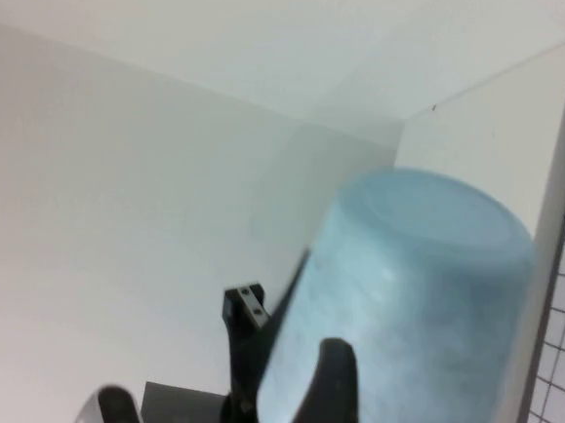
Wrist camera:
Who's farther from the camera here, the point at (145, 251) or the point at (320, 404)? the point at (145, 251)
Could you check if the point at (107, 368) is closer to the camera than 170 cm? yes
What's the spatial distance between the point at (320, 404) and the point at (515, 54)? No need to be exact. roughly 82 cm
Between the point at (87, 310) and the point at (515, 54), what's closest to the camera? the point at (515, 54)
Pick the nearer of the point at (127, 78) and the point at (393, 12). the point at (393, 12)
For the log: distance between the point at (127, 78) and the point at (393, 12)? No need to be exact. roughly 64 cm
